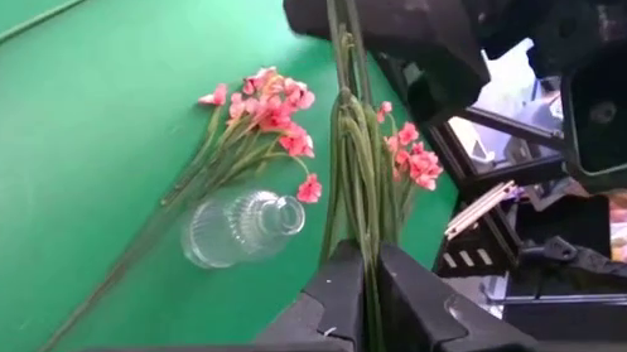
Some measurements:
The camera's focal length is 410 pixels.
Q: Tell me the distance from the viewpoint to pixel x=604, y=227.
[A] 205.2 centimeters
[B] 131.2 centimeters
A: [A]
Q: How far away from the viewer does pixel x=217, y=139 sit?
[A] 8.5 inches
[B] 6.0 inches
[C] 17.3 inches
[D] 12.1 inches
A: [C]
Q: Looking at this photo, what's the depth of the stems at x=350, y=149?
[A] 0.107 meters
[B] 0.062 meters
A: [A]
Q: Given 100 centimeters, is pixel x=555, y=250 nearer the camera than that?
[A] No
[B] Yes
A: [B]
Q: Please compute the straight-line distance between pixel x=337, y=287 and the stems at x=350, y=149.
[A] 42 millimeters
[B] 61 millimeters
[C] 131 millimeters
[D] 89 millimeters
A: [A]
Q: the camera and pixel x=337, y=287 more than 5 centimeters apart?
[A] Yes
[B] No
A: [A]
